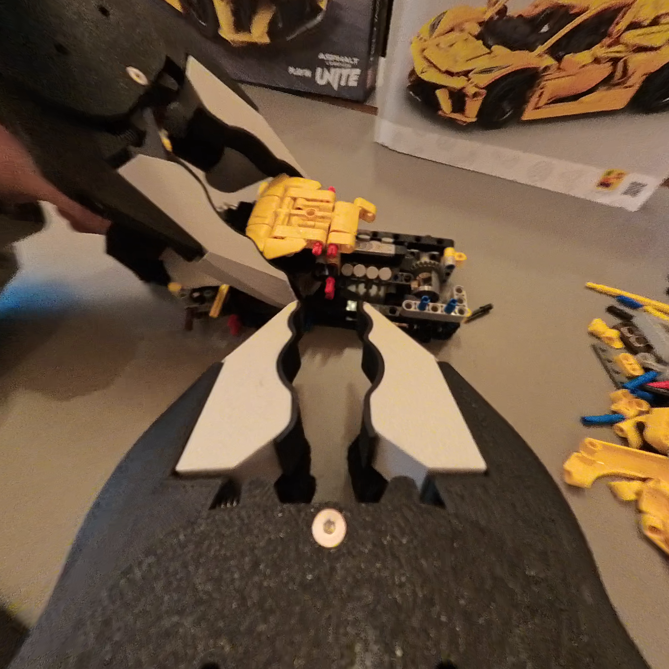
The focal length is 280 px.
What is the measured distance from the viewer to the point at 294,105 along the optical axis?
363mm

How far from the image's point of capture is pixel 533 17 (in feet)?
0.688

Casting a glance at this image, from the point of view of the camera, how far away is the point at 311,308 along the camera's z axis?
0.594ft

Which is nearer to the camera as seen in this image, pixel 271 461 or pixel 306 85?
pixel 271 461

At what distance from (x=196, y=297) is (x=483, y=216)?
258 mm

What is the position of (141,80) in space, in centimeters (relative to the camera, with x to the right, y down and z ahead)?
(-7.8, -10.2, 11.3)

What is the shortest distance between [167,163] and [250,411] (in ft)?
0.365

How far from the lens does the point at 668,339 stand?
181mm

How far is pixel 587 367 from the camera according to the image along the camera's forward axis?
189mm

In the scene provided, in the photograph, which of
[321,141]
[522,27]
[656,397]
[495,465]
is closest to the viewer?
[495,465]

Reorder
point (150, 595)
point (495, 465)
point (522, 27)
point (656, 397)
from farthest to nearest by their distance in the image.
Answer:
point (522, 27) > point (656, 397) > point (495, 465) > point (150, 595)

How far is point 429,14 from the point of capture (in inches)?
9.01

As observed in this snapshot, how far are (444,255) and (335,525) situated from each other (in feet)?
0.606

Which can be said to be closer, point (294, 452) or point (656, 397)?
point (294, 452)

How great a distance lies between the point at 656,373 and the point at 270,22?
0.502m

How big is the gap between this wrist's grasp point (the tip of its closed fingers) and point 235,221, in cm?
9.3

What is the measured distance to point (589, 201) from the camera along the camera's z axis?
10.82 inches

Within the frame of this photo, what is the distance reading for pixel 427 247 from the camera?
198 mm

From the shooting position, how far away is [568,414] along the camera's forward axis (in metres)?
0.174

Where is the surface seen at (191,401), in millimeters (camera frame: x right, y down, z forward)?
(-40, 19, 79)

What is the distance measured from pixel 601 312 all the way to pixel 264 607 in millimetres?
277

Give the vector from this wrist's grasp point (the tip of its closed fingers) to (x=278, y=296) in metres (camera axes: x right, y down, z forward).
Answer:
(-0.030, -0.006, 0.005)

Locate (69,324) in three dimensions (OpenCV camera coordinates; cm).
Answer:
(-18.6, -0.7, 19.8)

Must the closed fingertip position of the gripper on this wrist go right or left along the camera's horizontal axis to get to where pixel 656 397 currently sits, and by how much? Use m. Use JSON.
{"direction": "right", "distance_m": 0.200}

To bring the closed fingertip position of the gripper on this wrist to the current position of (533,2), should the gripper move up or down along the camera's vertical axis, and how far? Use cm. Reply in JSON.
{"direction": "up", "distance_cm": 22.7}

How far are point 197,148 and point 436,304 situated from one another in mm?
166

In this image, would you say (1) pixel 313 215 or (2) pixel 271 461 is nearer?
(2) pixel 271 461
